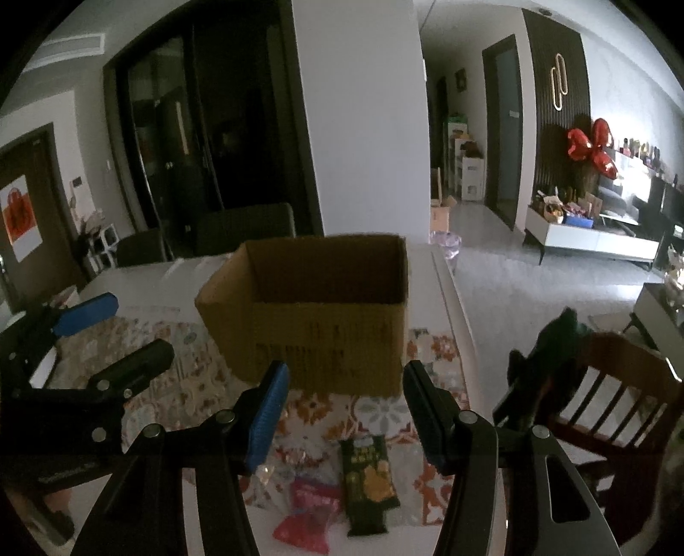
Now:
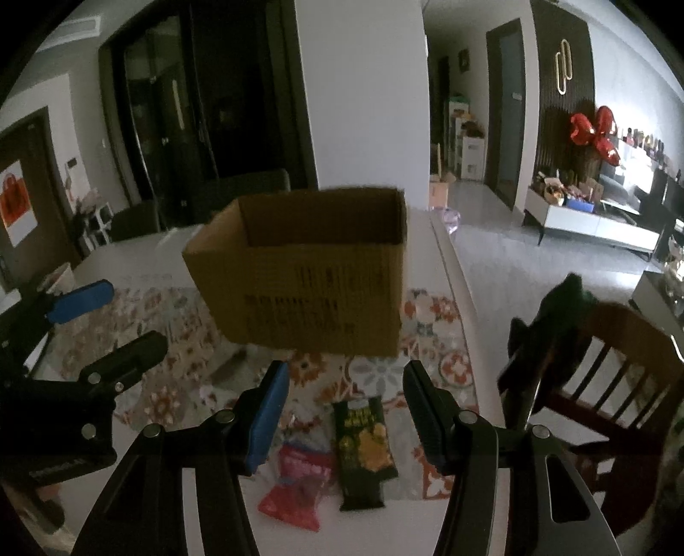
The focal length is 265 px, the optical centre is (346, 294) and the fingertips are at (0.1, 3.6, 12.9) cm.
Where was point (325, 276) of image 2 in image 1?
[333, 330]
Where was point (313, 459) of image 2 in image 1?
[323, 491]
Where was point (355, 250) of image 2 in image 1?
[361, 309]
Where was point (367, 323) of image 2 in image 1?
[372, 370]
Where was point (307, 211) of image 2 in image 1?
[313, 259]
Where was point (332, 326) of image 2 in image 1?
[339, 371]
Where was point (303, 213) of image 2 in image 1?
[310, 260]
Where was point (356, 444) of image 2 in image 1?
[361, 478]
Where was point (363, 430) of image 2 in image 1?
[368, 465]
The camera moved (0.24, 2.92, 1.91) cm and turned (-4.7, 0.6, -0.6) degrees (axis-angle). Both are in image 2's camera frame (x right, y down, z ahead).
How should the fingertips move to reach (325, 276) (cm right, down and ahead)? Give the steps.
Same point in image 1: (333, 330)
Lens distortion: small
Without the rotation = (333, 330) rotated by (4.7, -0.6, 0.6) degrees = (330, 308)
Parallax in y = 308 − 276 = 32 px
Pixels from centre = 308 − 294 = 14 px
Depth = (focal length × move down − pixels from centre × move ahead) ÷ parallax = (265 × 2.92 − 14 × 1.91) ÷ 32 = (773.8 − 26.74) ÷ 32 = 747.06 ÷ 32 = 23.3 cm
Right of the camera = (x − centre x) × depth ÷ focal length = (325 − 346) × 23.3 ÷ 265 = -1.8 cm
Down from the camera = (y − centre y) × depth ÷ focal length = (276 − 294) × 23.3 ÷ 265 = -1.6 cm
From the fingertips = (right, down, depth) − fingertips = (-1.8, -1.6, 23.3) − (0.1, 3.6, 12.9) = (-1.9, -5.2, 10.4) cm
Between the fingers? no
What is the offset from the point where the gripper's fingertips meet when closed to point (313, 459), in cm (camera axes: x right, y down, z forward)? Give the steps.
Same point in image 1: (323, 491)
Lens distortion: too large to triangulate
Depth ≈ 20.8 cm
Right of the camera ≈ -3.0 cm
Down from the camera ≈ 15.1 cm
From the fingertips = (right, down, depth) − fingertips = (-3.0, 15.1, 20.8) − (0.1, 3.6, 12.9) = (-3.1, 11.5, 7.9) cm
Between the fingers? no
